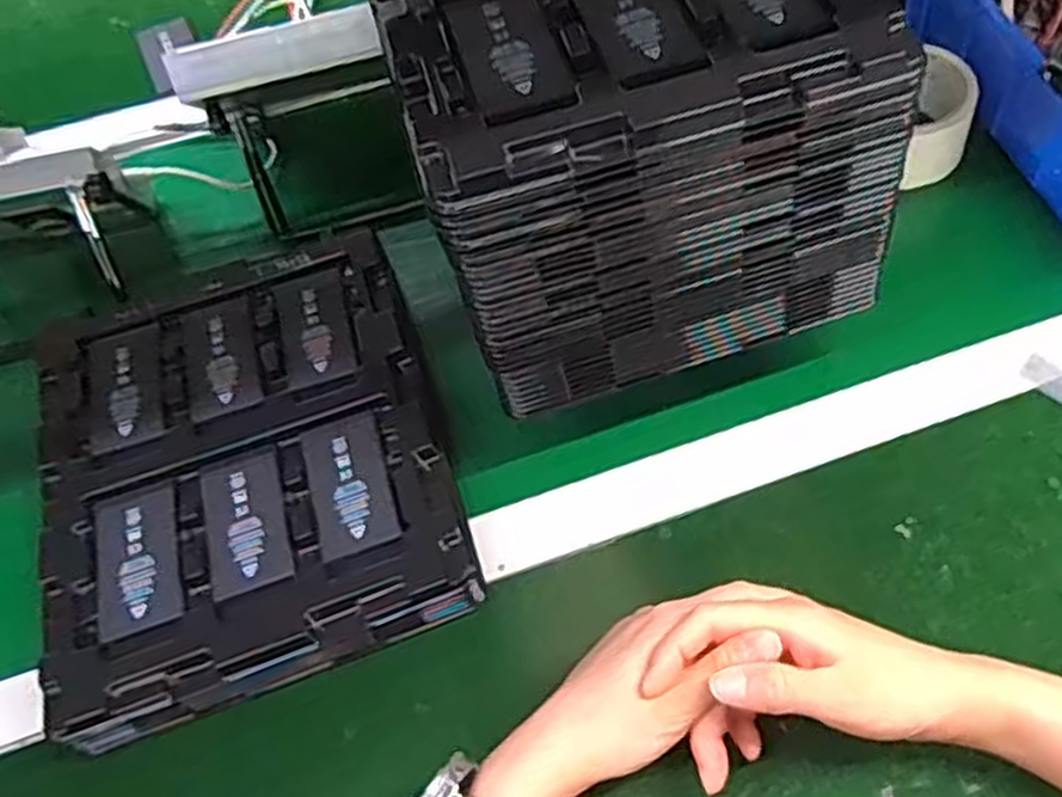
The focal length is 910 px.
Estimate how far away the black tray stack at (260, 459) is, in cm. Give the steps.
Endpoints: (37, 555), (443, 415)
Physical size: about 25.2 cm
Size in pixels = sqrt((443 - 37)^2 + (555 - 415)^2) = 429 px
Distance = focal length * physical size / size in pixels = 910 * 25.2 / 429 = 53.5 cm
